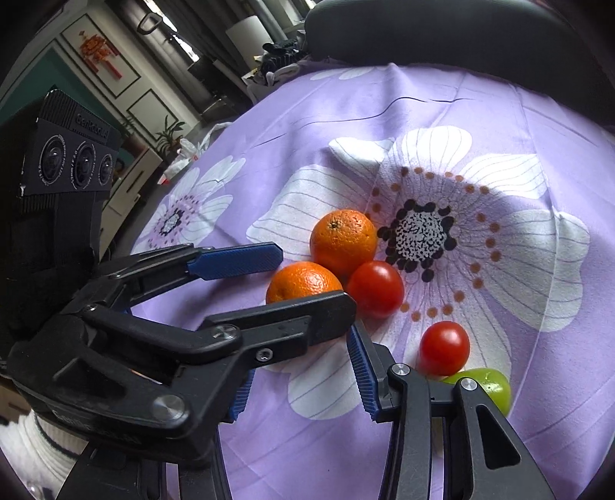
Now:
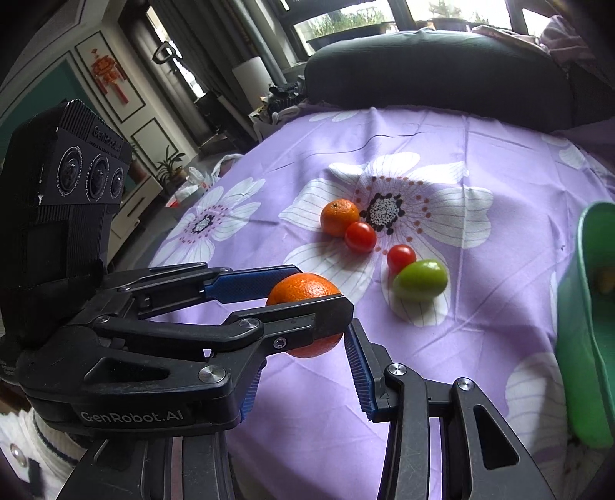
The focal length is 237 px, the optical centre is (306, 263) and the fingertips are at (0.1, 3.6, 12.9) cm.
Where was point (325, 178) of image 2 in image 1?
[323, 163]
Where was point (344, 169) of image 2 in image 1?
[355, 150]
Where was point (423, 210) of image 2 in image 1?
[488, 245]
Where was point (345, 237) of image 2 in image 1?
[351, 286]
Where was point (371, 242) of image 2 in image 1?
[394, 302]
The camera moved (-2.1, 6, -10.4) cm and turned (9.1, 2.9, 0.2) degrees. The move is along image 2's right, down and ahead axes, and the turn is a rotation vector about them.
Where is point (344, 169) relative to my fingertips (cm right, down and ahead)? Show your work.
Same point in image 1: (355, 150)
Lens distortion: large, but it mostly cancels out here
Without the rotation = (355, 150) rotated by (-9.1, -2.9, -0.2) degrees = (340, 194)
Shift in y = 194 − 169 = 25 px
Pixels from centre = 194 − 263 = -69 px
Depth = (focal length × move down − pixels from centre × move ahead) ÷ shift = (237 × 6 − (-69) × (-10.4)) ÷ 25 = (1422 − 717.6) ÷ 25 = 704.4 ÷ 25 = 28.2 cm
Right of the camera ≈ 4.9 cm
Down from the camera ≈ -11.9 cm
From the fingertips = (right, down, depth) − fingertips = (4.9, -11.9, 28.2) − (0.1, 3.6, 12.9) = (4.8, -15.5, 15.3) cm
Between the fingers? no
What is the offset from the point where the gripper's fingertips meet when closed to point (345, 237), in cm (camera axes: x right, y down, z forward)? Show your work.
Same point in image 1: (351, 286)
Lens distortion: small
Without the rotation = (351, 286) rotated by (-9.1, -2.9, -0.2) degrees = (340, 324)
Shift in y = 324 − 237 = 87 px
Pixels from centre = 324 − 263 = 61 px
Depth = (focal length × move down − pixels from centre × move ahead) ÷ shift = (237 × 6 − 61 × (-10.4)) ÷ 87 = (1422 − (-634.4)) ÷ 87 = 2056.4 ÷ 87 = 23.6 cm
Right of the camera = (x − centre x) × depth ÷ focal length = (345 − 306) × 23.6 ÷ 237 = 3.9 cm
Down from the camera = (y − centre y) × depth ÷ focal length = (237 − 263) × 23.6 ÷ 237 = -2.6 cm
From the fingertips = (right, down, depth) − fingertips = (3.9, -2.6, 23.6) − (0.1, 3.6, 12.9) = (3.8, -6.2, 10.7) cm
Between the fingers? no
